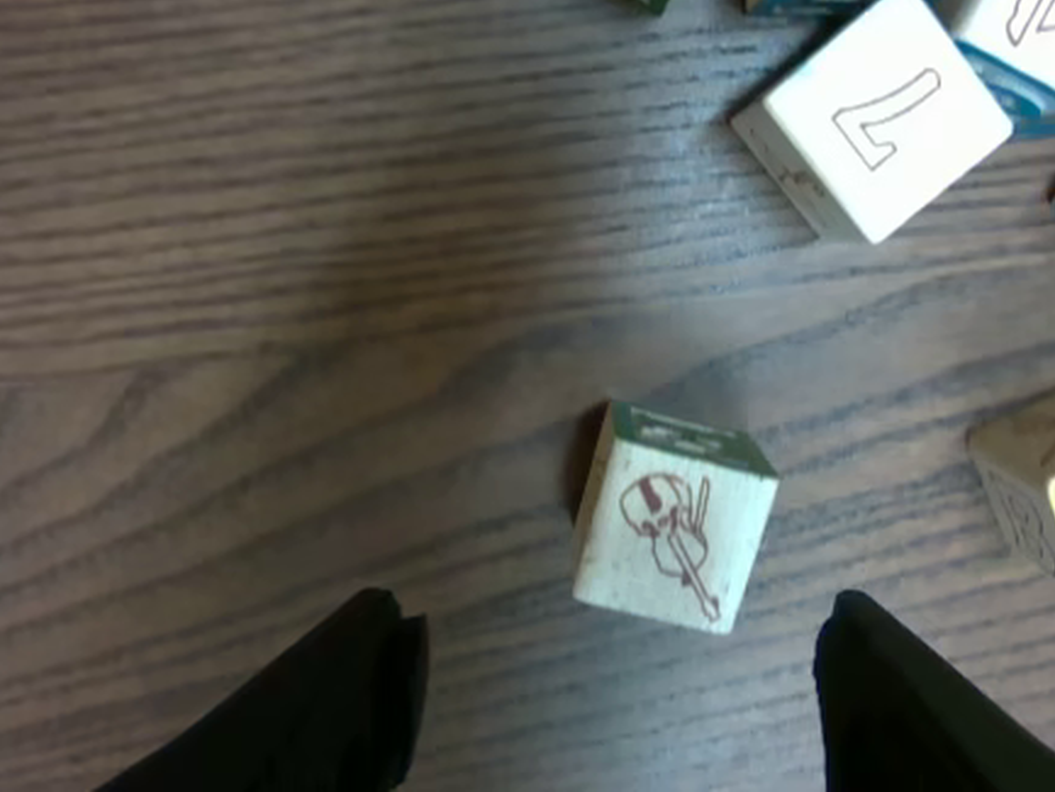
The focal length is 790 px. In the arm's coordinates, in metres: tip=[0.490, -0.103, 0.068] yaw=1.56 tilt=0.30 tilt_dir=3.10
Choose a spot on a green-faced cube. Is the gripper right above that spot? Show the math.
Green-faced cube: pixel (680, 483)
Spot straight below the gripper: (586, 510)
Offset right in the image ≈ 0.016 m
Offset up in the image ≈ 0.005 m
Image right, in the arm's axes = (cos(yaw), sin(yaw)) = (cos(1.56), sin(1.56)) = (0.011, 1.000)
Image up, in the arm's axes = (-sin(yaw), cos(yaw)) = (-1.000, 0.011)
Move = offset right × image right + offset up × image up = 0.016 × (0.011, 1.000) + 0.005 × (-1.000, 0.011) = (-0.005, 0.016) m
Target = tip + move = (0.490, -0.103) + (-0.005, 0.016) = (0.485, -0.087) m
Distance to move = √((-0.005)² + 0.016²) = 0.017 m
Lined up (within 0.02 m)? 0.017 < 0.02, so yes
